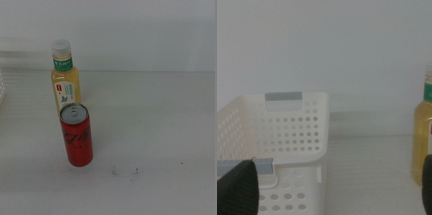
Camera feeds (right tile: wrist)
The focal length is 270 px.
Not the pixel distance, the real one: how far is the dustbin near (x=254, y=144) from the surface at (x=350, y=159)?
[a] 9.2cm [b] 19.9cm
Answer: [b]
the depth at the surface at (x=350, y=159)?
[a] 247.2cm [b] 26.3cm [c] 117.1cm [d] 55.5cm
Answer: [d]
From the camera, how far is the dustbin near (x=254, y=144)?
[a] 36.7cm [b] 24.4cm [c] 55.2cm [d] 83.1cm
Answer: [c]
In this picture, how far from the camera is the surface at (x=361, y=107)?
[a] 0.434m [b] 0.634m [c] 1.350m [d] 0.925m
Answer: [b]
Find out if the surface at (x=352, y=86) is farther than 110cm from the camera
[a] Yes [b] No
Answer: [b]
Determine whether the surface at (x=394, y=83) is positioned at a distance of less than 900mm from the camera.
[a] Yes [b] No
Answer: [a]
